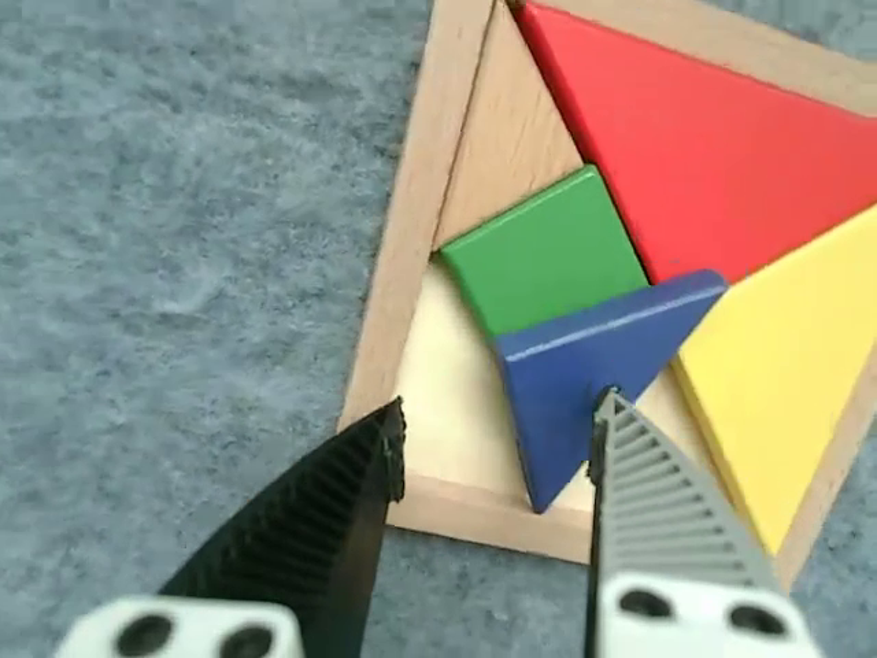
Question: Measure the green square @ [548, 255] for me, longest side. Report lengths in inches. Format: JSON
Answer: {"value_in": 1.4}

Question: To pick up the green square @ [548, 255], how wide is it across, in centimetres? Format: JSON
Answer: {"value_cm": 2.5}

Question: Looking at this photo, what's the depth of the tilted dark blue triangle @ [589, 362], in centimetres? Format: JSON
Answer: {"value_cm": 12.8}

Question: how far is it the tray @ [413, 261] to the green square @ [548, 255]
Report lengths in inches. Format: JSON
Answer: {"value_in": 1.1}

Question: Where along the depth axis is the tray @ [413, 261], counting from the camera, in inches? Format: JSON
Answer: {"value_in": 5.1}

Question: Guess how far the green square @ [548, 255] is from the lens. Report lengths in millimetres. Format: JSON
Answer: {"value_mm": 127}

